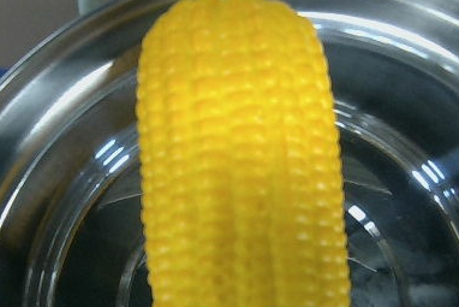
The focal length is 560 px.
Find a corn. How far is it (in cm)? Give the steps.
Location: (244, 217)
Edge pixels: (145, 248), (344, 234)
Size in the image = √((344 − 145)² + (248 − 234)²) = 199 px
Actual size ≈ 4.7 cm
Distance from the camera = focal length × actual size / size in the image = 560 × 4.7 / 199 = 13.2 cm
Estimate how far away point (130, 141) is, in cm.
22.1
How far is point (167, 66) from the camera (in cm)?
12.9
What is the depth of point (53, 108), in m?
0.174
